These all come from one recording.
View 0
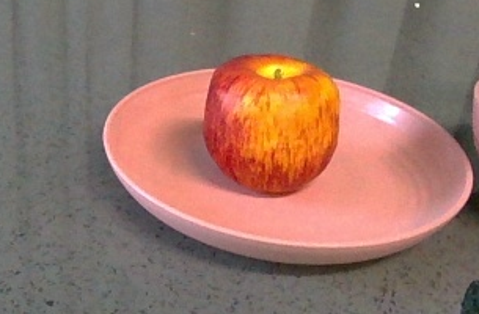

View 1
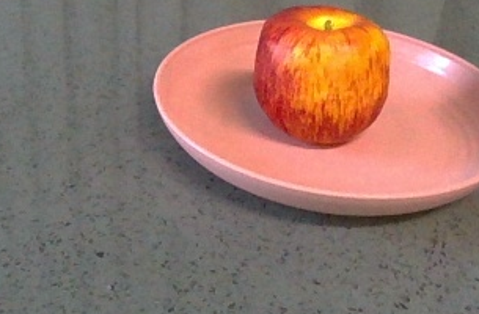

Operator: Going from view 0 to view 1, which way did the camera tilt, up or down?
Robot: down
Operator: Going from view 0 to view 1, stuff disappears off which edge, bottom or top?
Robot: top
